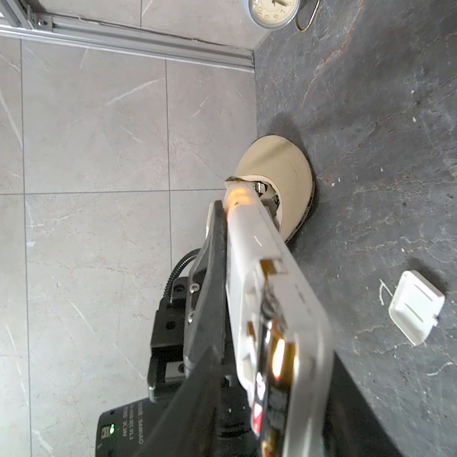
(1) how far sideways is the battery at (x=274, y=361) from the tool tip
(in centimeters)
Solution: 0.2 cm right
